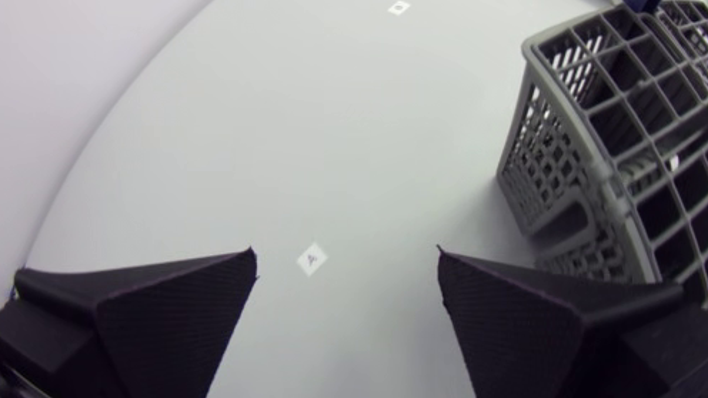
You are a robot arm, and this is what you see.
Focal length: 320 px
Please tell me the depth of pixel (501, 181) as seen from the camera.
19.0 centimetres
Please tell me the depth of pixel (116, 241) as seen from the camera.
27.7 centimetres
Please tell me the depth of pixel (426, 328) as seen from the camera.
18.3 centimetres
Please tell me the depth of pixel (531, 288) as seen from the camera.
5.3 centimetres
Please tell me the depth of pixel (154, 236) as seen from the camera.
26.2 centimetres
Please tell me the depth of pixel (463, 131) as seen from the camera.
21.4 centimetres
